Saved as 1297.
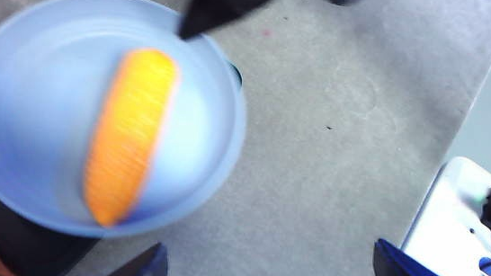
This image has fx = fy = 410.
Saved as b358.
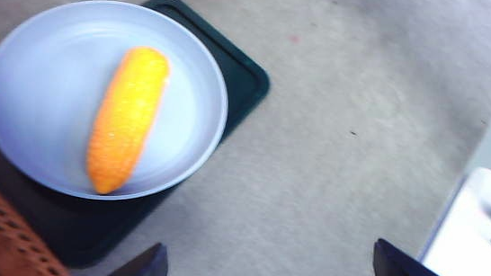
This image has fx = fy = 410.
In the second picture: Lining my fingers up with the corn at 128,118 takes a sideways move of 12 cm left.
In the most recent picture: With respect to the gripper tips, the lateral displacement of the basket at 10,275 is 19 cm left.
